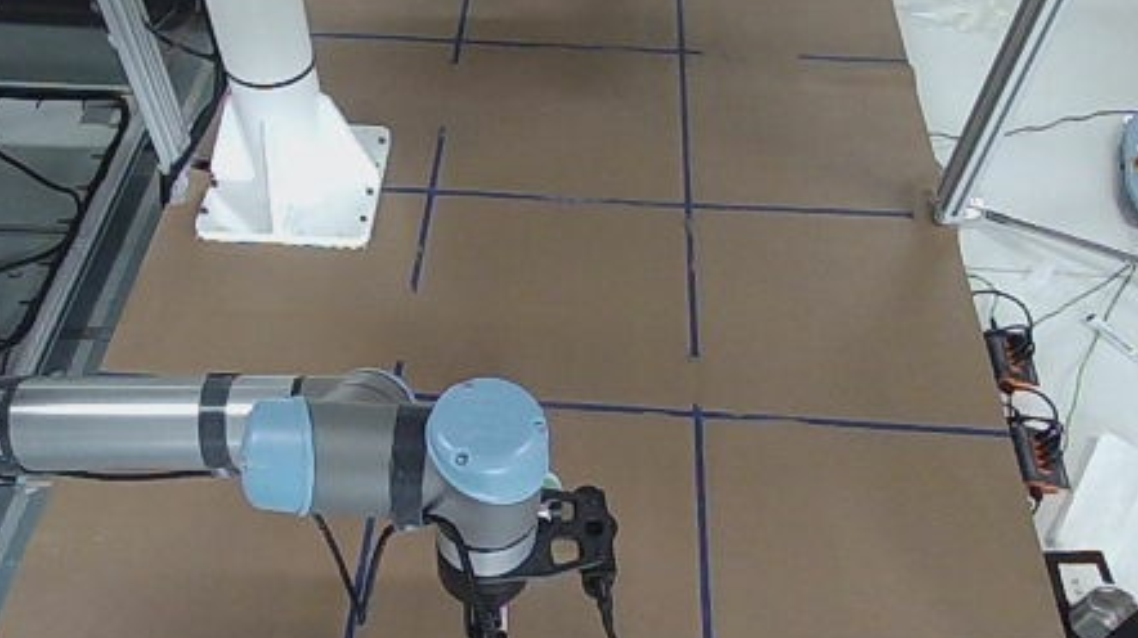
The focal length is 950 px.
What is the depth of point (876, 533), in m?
1.142
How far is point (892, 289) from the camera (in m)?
1.368
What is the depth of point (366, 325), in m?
1.324
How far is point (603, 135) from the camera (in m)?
1.571
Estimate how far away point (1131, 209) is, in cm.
159.8
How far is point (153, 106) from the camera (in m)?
1.348
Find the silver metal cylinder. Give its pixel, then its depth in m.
(1092, 618), 1.082 m
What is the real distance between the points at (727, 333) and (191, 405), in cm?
81.6
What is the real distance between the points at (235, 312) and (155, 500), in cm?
31.5
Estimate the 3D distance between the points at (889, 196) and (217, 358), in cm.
104.1
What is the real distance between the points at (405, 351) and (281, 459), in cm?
72.2
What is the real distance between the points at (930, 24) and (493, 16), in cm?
90.0
